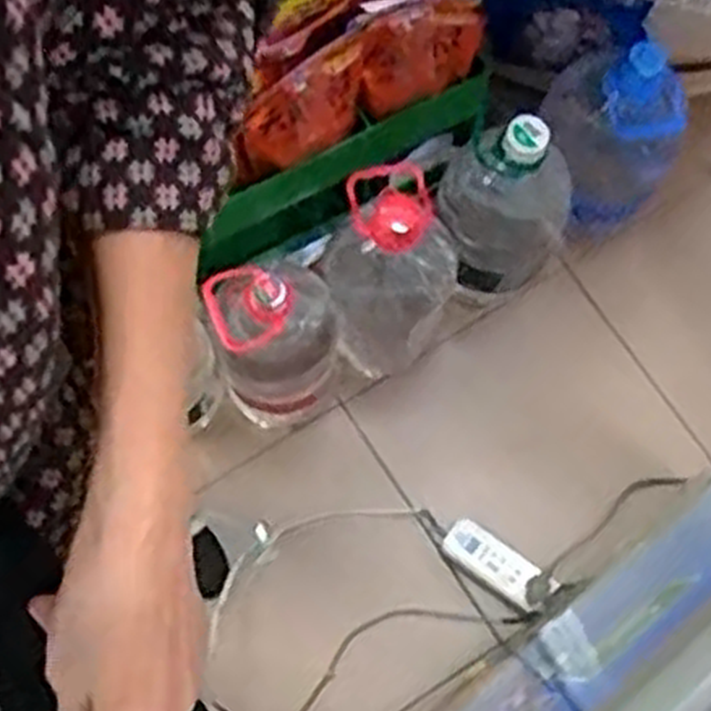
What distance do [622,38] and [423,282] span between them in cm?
43.1

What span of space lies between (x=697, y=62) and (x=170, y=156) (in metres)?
1.439

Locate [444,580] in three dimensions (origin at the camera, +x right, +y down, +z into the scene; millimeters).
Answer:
(121, 305, 1350)

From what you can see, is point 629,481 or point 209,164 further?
point 629,481

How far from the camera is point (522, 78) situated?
1.569m

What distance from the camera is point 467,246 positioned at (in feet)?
4.609

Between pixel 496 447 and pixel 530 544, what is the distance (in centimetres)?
15.1

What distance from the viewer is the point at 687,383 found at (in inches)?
58.21

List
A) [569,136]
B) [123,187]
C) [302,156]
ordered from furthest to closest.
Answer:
[569,136], [302,156], [123,187]

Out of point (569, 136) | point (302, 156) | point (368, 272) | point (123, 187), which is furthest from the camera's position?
point (569, 136)

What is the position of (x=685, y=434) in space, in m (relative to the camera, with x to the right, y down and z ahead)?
(0.478, 0.116, 1.452)

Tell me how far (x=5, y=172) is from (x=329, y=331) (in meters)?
0.995

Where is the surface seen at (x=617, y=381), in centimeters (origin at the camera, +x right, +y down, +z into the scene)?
(38.9, 4.0, 149.7)

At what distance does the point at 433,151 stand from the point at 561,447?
0.460 m

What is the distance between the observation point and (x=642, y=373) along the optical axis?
1.496 m

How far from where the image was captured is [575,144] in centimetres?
145.8

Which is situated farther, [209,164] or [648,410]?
[648,410]

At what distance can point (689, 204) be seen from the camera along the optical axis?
1.595 meters

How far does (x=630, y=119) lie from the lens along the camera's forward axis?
51.52 inches

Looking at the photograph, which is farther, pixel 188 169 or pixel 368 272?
pixel 368 272

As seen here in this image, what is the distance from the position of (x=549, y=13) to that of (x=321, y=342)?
0.555 m

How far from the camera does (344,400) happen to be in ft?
4.817

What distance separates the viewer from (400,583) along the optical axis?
1332 mm
